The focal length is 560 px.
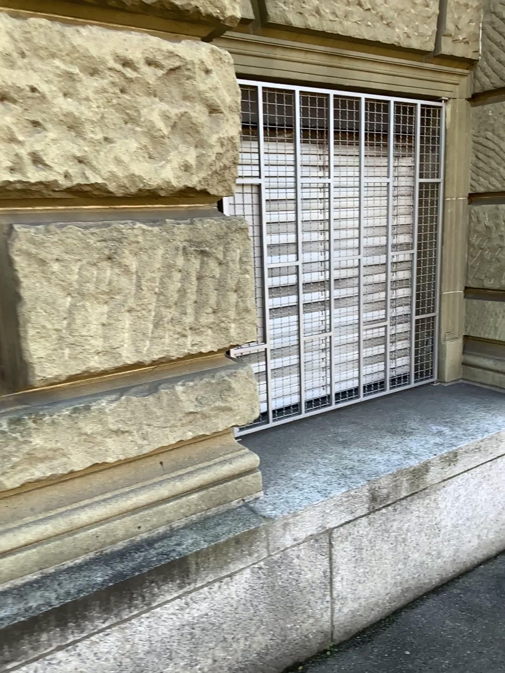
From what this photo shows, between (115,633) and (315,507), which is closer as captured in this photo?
(115,633)

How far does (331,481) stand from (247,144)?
1.38m

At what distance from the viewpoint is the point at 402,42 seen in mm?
2594

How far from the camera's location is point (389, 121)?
9.13 ft

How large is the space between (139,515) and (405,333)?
1.93 m

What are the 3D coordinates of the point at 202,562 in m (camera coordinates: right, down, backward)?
(-0.15, 0.73, -1.75)

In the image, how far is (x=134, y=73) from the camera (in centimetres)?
154

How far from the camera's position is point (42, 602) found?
58.5 inches

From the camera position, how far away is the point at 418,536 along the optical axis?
235 centimetres

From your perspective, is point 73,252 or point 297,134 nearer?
point 73,252

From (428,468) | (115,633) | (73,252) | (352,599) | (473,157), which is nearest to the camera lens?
(73,252)

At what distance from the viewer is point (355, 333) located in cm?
304

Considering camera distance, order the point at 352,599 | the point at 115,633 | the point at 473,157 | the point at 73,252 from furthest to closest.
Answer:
the point at 473,157 → the point at 352,599 → the point at 115,633 → the point at 73,252

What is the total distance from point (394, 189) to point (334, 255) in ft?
1.66

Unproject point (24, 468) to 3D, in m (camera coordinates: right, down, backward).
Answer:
(-0.61, 0.37, -1.49)

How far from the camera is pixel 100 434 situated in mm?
1613

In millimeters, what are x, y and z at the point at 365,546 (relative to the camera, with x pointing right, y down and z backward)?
(445, 848, -2172)

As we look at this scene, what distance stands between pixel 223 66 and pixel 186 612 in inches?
67.0

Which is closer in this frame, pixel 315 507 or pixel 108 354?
pixel 108 354

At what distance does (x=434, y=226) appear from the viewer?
10.1 ft

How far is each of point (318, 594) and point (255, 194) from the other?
5.22 feet

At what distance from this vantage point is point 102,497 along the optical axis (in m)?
1.69

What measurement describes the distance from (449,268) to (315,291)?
32.9 inches
